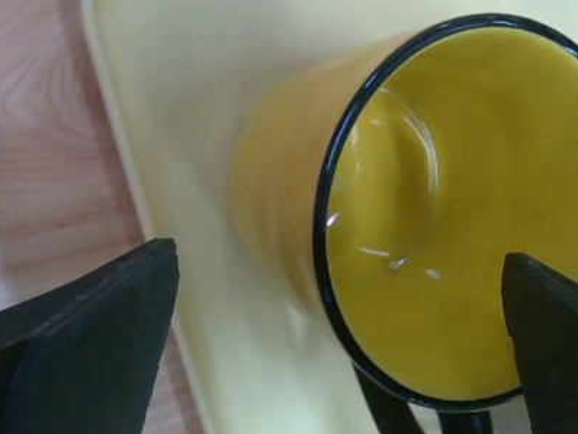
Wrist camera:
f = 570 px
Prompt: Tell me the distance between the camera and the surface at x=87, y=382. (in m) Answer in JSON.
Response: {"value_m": 0.104}

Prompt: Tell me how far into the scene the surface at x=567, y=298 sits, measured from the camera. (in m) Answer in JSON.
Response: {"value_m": 0.106}

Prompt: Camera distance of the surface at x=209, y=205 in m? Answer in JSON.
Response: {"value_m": 0.186}

